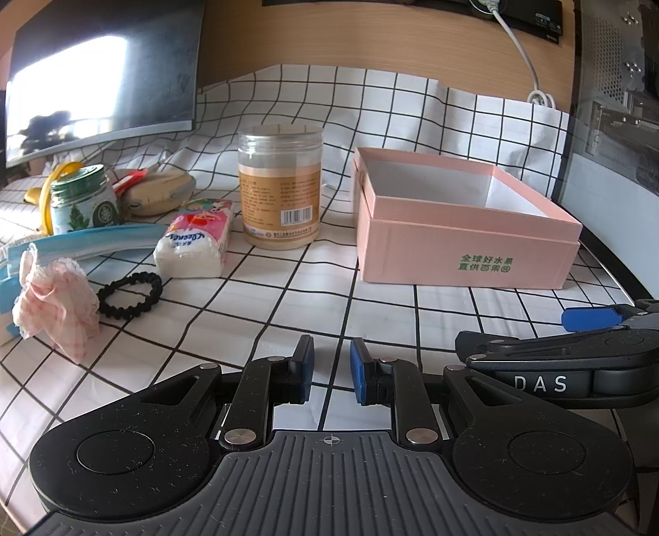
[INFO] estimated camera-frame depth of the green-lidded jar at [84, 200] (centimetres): 21.2
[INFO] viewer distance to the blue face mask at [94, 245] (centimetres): 21.4
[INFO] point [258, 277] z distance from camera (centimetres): 23.3
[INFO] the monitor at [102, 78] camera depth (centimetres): 32.2
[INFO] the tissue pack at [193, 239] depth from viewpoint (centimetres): 21.9
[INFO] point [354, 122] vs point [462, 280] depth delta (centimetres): 17.9
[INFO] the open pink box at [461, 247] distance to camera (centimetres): 21.1
